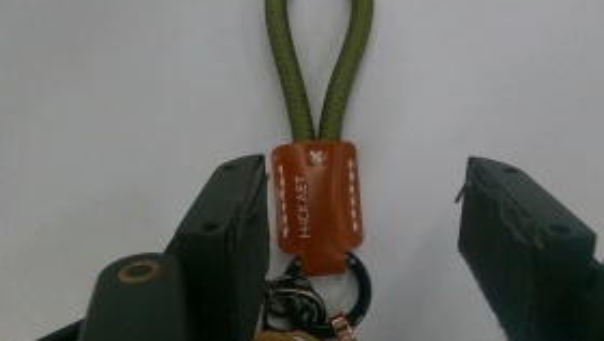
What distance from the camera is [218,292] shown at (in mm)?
78

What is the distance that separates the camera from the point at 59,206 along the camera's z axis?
14.5 centimetres

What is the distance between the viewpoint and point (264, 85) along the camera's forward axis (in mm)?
150

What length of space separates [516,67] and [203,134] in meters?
0.106

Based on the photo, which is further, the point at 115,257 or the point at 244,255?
the point at 115,257

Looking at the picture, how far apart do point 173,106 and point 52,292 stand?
2.61 inches

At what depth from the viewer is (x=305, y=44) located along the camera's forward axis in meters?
0.152

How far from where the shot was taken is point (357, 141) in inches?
5.94

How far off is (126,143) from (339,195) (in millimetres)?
67

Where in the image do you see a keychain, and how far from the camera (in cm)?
(316,206), 13.8 cm

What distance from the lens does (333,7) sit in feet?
0.502

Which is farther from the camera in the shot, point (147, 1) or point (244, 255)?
point (147, 1)

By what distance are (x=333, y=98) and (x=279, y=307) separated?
6.6 cm

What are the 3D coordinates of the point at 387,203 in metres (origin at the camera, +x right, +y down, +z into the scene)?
(0.028, 0.011, 0.150)

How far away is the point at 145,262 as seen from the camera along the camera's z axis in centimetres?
7.8

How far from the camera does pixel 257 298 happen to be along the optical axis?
9.3cm

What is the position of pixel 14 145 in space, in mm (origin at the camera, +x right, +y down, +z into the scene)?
(-85, -7, 145)

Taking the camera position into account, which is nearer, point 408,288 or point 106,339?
point 106,339
